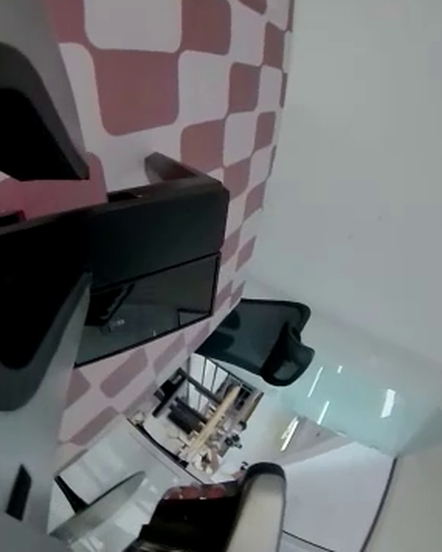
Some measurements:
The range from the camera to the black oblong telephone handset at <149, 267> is 126mm.
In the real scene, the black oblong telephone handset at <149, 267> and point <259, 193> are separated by 375mm, point to point.
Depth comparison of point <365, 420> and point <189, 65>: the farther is point <365, 420>.
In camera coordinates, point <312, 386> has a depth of 1627mm.
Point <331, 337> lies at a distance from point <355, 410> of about 723mm.
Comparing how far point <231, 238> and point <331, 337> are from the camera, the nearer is point <231, 238>.
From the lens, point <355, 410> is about 1518mm away.
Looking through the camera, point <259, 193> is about 444mm away.
